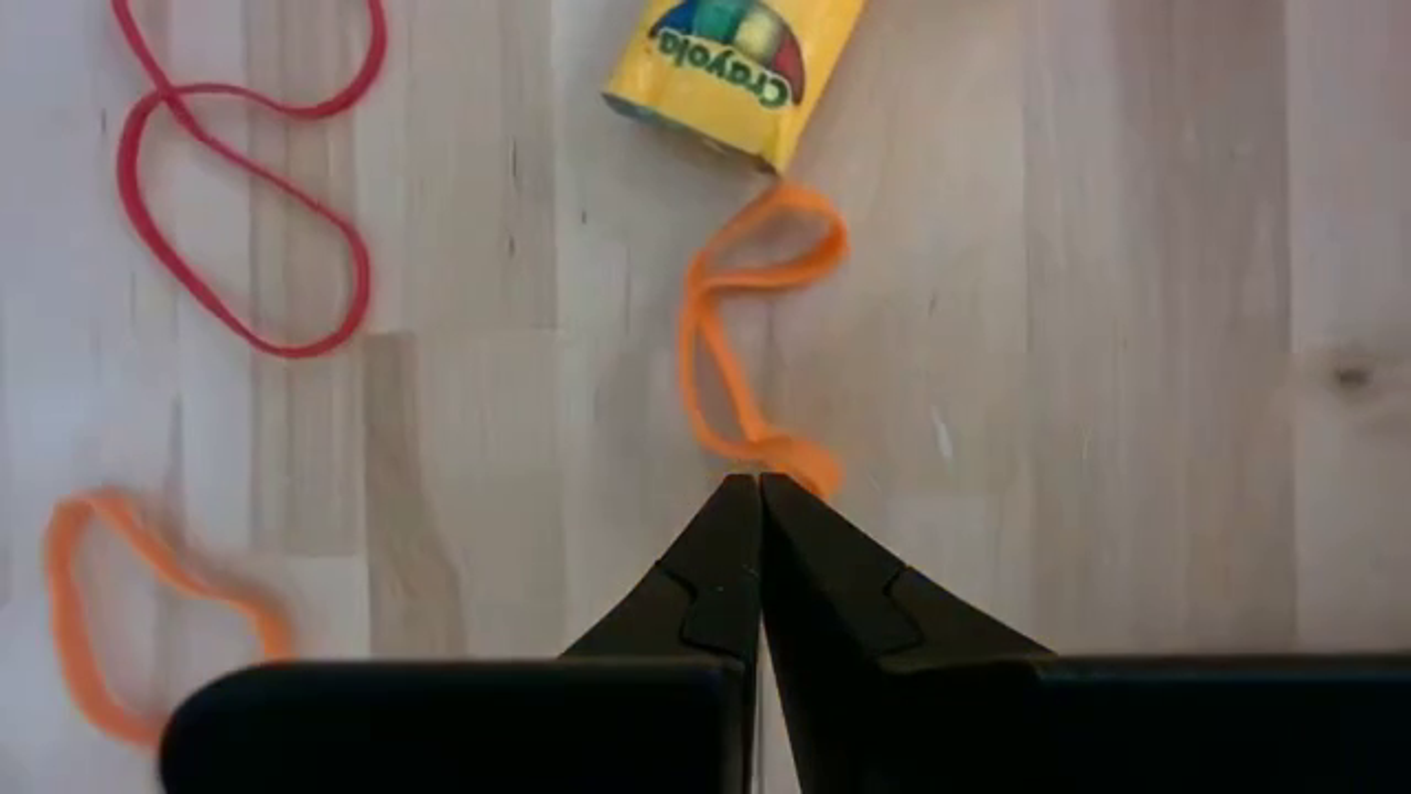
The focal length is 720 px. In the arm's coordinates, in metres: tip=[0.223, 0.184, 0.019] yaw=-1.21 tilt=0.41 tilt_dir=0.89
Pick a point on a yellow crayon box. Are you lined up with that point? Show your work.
Yellow crayon box: pixel (728, 65)
Where the gripper would land: (790, 488)
Gap right in the picture ≈ -0.008 m
Gap up in the picture ≈ 0.072 m
Picture right, in the arm's axes = (cos(yaw), sin(yaw)) = (cos(-1.21), sin(-1.21)) = (0.353, -0.936)
Picture up, in the arm's axes = (-sin(yaw), cos(yaw)) = (0.936, 0.353)
Move = gap right * picture right + gap up * picture up = -0.008 * (0.353, -0.936) + 0.072 * (0.936, 0.353) = (0.065, 0.033) m
Goal = tip + move = (0.223, 0.184) + (0.065, 0.033) = (0.288, 0.217) m
Length of the move = sqrt(0.065^2 + 0.033^2) = 0.073 m
Lined up (within 0.02 m)? 0.073 >= 0.02, so no
